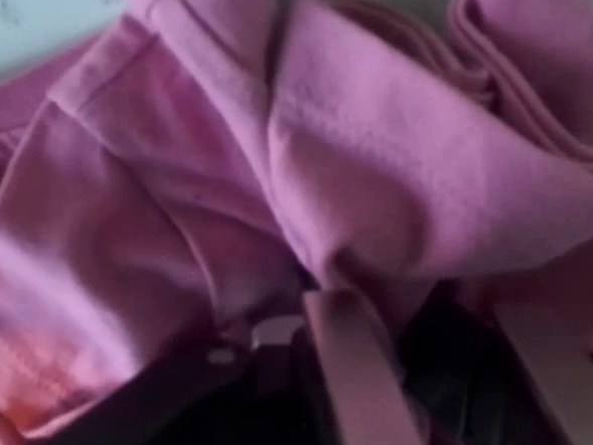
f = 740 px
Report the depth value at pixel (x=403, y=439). 9.3 centimeters.
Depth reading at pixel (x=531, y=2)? 12.7 centimeters.
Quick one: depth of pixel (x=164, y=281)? 14.3 centimeters.
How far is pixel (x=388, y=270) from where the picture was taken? 12.6 centimeters.
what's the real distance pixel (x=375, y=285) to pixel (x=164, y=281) 4.1 centimeters.
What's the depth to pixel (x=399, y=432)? 9.4 centimeters.
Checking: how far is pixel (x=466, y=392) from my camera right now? 13.3 centimeters.
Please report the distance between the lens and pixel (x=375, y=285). 12.9 centimeters.
